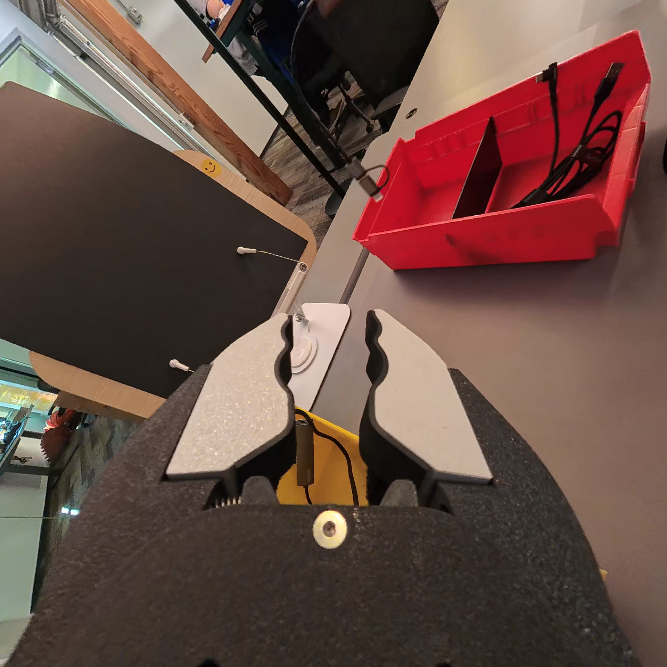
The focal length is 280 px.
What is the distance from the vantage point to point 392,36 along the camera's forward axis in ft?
3.677

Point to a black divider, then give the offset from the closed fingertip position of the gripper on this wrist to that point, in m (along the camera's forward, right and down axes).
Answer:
[476, 180], offset (0.242, 0.199, -0.202)

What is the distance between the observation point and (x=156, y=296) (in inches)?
13.82

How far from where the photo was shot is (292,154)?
3787 millimetres

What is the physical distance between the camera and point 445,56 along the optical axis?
0.788 m

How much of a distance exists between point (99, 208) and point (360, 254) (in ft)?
1.364

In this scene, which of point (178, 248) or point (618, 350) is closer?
point (618, 350)

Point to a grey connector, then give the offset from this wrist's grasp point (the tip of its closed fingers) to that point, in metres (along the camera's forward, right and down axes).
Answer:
(363, 177), offset (0.290, 0.048, -0.234)

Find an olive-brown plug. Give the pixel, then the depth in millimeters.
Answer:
[304, 455], 333 millimeters

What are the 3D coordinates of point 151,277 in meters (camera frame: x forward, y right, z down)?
(0.351, -0.229, -0.070)

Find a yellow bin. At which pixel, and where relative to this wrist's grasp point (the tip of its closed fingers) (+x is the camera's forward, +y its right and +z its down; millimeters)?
[336, 479], offset (233, 5, 206)

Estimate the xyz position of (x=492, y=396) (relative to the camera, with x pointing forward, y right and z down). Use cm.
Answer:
(30.6, 17.3, 6.9)

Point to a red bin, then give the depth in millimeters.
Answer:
(487, 245), 338 millimeters

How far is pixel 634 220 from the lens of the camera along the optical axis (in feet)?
0.969

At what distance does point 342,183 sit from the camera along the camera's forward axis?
7.316 feet

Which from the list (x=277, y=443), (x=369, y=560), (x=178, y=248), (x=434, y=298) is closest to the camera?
(x=369, y=560)

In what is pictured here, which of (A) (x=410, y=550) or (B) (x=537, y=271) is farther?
(B) (x=537, y=271)

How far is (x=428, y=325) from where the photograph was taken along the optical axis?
0.398 meters

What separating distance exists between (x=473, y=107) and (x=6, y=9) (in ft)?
14.780

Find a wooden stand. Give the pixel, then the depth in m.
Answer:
(125,235), 0.348 m

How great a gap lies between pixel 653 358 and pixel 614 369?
2.7 cm

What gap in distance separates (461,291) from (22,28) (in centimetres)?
457.8

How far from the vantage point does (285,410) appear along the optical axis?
77 mm
